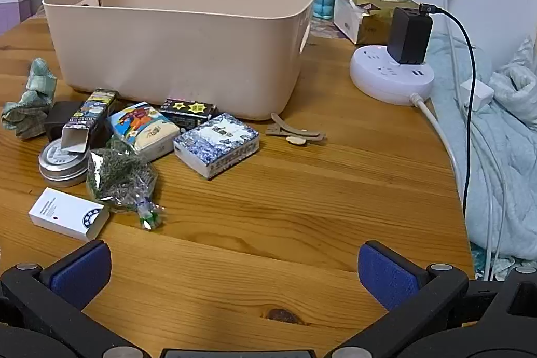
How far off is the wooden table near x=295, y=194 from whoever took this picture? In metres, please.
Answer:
0.319m.
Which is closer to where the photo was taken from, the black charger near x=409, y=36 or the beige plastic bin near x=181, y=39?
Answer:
The beige plastic bin.
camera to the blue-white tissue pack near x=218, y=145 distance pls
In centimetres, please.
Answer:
33.1cm.
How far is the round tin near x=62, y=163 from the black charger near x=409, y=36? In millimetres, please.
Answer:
411mm.
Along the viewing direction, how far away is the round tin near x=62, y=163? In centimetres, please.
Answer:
31.0cm.
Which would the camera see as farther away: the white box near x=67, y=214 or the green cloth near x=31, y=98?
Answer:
The green cloth.
